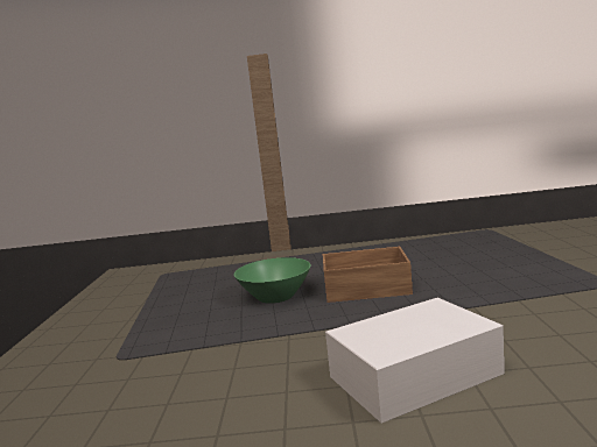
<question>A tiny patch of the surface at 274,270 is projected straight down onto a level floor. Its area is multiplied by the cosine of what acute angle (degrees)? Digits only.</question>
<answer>55</answer>
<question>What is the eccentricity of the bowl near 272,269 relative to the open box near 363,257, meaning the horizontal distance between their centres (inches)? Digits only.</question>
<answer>5.2</answer>
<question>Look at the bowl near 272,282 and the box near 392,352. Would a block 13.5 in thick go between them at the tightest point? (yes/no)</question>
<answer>No</answer>
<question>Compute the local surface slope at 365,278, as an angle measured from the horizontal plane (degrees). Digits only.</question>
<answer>90</answer>
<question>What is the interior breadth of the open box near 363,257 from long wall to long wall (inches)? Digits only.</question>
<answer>3.0</answer>
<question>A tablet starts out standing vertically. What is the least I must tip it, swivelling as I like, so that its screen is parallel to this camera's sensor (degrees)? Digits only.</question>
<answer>12</answer>
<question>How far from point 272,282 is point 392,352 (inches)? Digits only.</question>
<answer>10.5</answer>
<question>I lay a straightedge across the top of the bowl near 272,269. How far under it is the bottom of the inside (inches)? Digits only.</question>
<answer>1.5</answer>
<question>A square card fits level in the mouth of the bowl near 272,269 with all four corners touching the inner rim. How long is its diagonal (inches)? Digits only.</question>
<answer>4.3</answer>
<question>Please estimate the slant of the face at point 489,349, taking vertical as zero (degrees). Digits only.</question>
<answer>0</answer>
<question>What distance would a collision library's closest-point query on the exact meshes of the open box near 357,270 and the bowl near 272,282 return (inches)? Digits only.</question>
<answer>0.7</answer>
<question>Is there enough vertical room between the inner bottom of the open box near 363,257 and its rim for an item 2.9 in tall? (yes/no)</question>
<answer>No</answer>
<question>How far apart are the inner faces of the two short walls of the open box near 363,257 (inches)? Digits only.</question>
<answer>4.3</answer>
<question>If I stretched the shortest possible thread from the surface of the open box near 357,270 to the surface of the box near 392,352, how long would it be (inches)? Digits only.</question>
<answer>5.4</answer>
